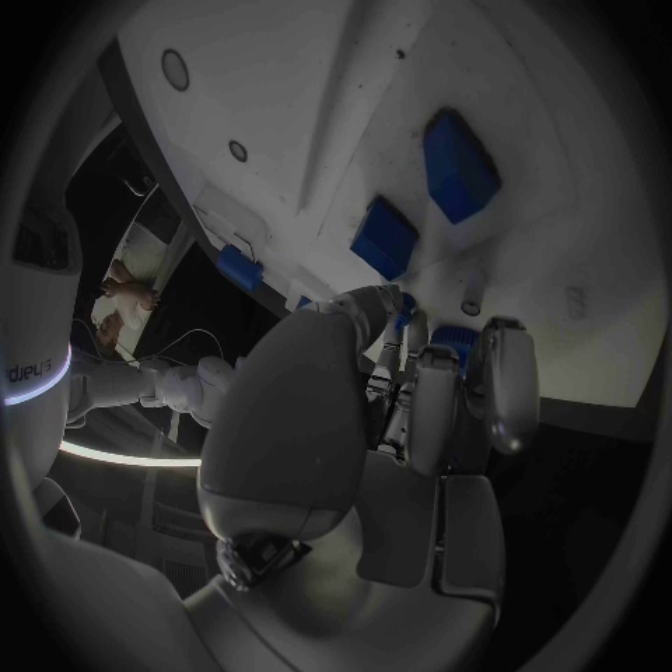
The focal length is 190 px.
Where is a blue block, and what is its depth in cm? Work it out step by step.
Location: (385, 238)
Opposite edges: (362, 220), (409, 259)
Apparent size = sqrt((409 - 362)^2 + (259 - 220)^2) = 61 px
Actual size ≈ 2.1 cm
Distance from the camera = focal length * actual size / apparent size = 190 * 2.1 / 61 = 6.5 cm
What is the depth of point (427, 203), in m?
0.057
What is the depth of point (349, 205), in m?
0.077
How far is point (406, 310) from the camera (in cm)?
12.8
